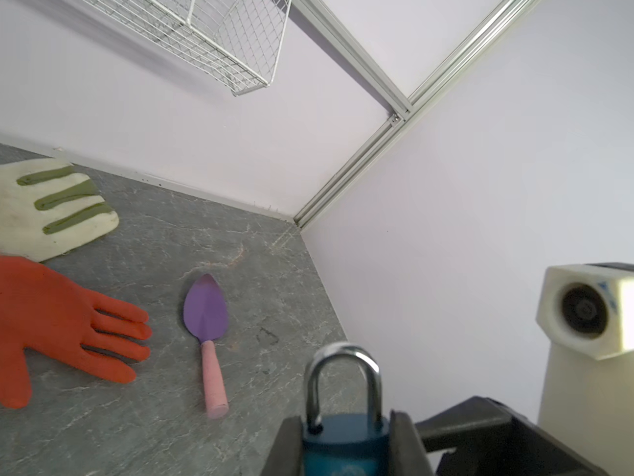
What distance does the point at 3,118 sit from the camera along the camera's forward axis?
0.479 metres

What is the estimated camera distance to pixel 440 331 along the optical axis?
68.1 centimetres

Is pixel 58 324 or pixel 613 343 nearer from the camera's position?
pixel 613 343

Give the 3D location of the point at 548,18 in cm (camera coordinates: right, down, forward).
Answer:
(46.0, -40.4, 63.4)

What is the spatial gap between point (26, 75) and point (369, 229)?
0.647m

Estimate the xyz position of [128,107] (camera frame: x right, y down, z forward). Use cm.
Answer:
(-29.0, -18.8, 53.9)

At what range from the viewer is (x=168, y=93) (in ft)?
1.806

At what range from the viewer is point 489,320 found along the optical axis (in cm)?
62.8

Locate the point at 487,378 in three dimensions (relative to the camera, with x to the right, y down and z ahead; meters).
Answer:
(0.336, 0.257, 0.616)

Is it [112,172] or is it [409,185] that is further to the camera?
[409,185]

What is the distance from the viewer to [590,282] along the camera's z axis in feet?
0.413

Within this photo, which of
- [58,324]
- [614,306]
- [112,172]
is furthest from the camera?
[112,172]

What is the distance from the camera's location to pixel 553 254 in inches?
22.70

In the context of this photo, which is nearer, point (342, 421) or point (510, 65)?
point (342, 421)

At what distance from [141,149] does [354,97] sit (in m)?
0.423

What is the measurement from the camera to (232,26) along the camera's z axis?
0.493m

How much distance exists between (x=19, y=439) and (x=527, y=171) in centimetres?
80.0

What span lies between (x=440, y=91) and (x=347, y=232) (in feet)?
1.241

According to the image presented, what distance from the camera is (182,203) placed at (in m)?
0.641

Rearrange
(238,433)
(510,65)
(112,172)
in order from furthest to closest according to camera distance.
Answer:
(510,65) > (112,172) > (238,433)

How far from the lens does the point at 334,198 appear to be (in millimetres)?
894

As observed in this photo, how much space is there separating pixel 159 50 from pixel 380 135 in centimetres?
49.9

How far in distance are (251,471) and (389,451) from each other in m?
0.432
